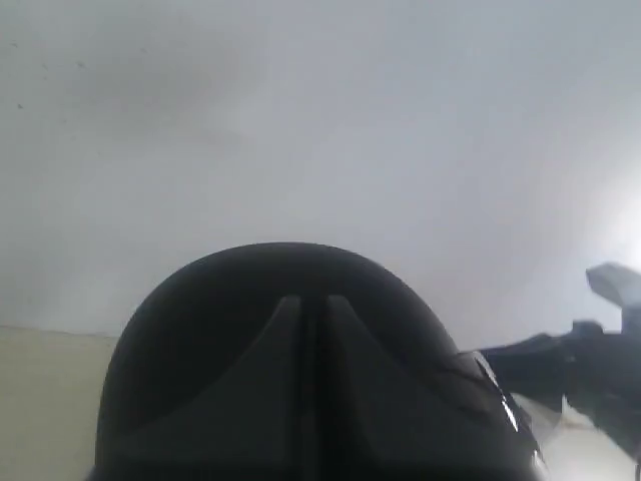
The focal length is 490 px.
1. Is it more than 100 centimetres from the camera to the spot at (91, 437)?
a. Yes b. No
b
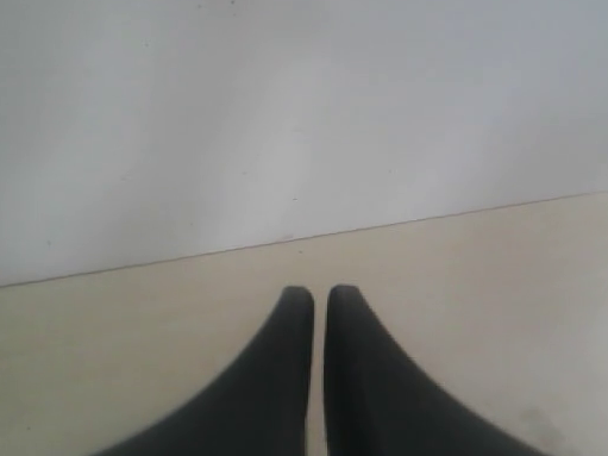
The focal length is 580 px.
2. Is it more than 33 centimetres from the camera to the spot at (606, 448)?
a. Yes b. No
a
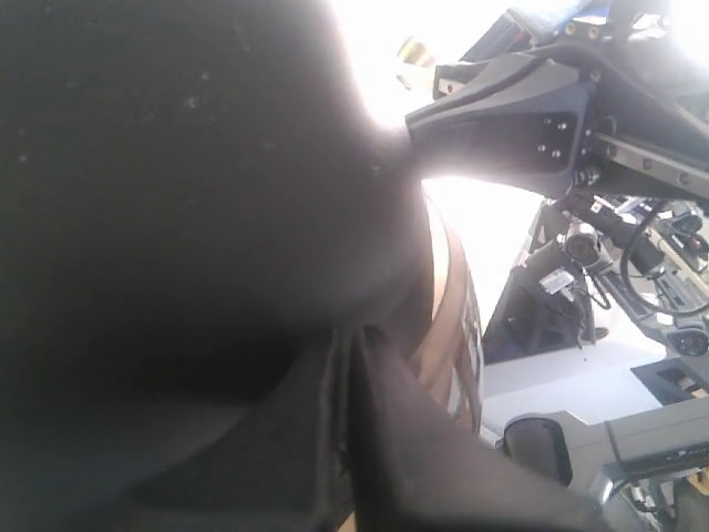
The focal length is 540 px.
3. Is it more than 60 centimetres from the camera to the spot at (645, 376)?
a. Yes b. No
a
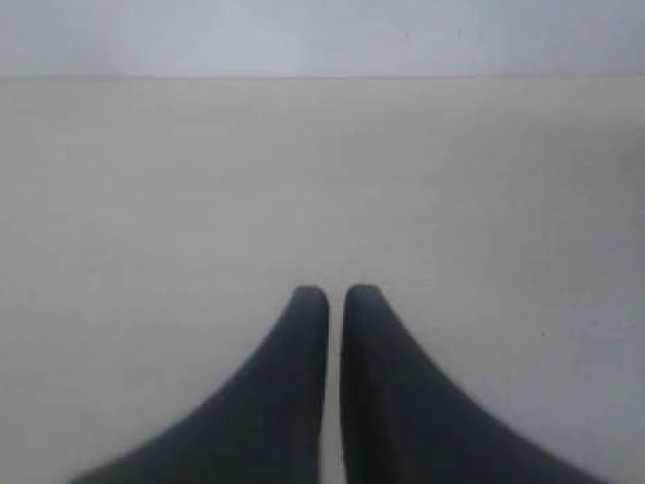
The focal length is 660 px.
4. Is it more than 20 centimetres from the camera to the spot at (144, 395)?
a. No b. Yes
b
